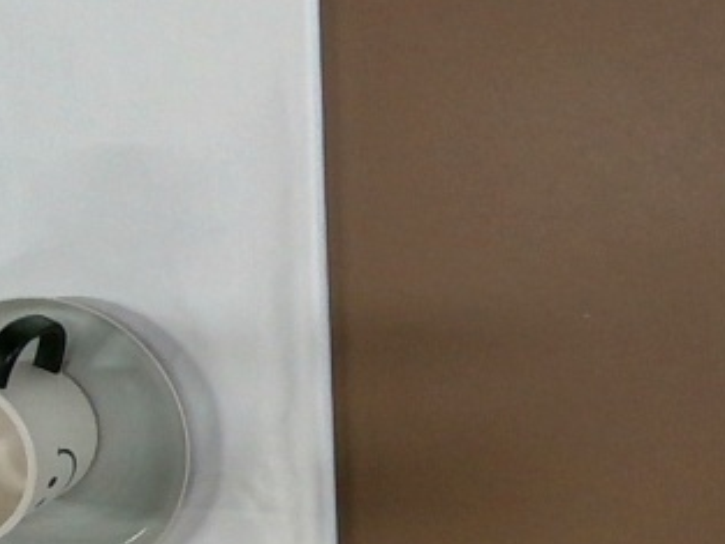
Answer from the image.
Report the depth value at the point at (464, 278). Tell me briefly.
0.535 meters or so.
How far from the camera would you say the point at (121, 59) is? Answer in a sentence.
It's roughly 0.564 meters from the lens.
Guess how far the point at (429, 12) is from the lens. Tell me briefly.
0.531 meters from the camera.
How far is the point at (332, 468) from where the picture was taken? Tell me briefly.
Roughly 0.554 meters from the viewpoint.
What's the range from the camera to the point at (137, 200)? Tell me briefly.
0.567 meters, roughly.
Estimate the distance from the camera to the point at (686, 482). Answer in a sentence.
I'd estimate 0.516 meters.
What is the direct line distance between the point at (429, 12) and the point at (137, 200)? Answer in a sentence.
I get 0.206 meters.
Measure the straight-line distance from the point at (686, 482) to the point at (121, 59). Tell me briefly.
Best guess: 0.422 meters.
